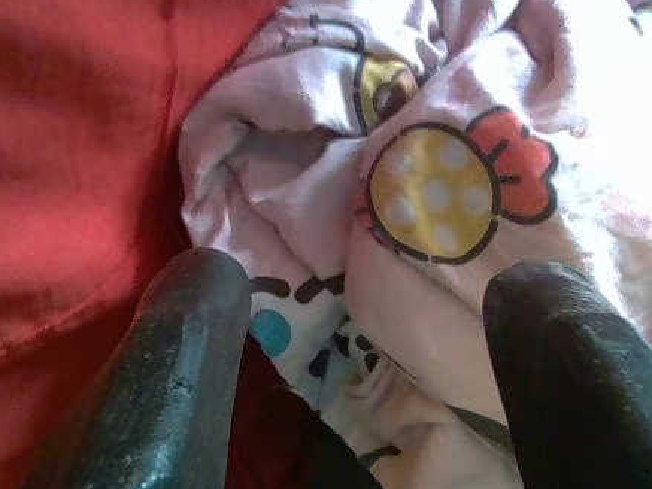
Depth estimate for the spot at (408, 243), please. Answer in cm. Format: JSON
Answer: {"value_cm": 29.6}
How far is it from the spot at (408, 243) over to the spot at (272, 100) (cm)? Format: JSON
Answer: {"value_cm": 11.1}
Give the depth of the spot at (272, 100) relative to the camera. Answer in cm. Format: JSON
Answer: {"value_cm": 33.3}
Find which of the spot at (243, 239) and the spot at (221, 465) lies farther from the camera. Format: JSON
Answer: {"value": "spot at (243, 239)"}
Depth to the spot at (582, 66), please. Answer in cm. Format: JSON
Answer: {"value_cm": 32.6}
Depth to the spot at (73, 94), please. Answer in cm. Format: JSON
Answer: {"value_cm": 23.5}
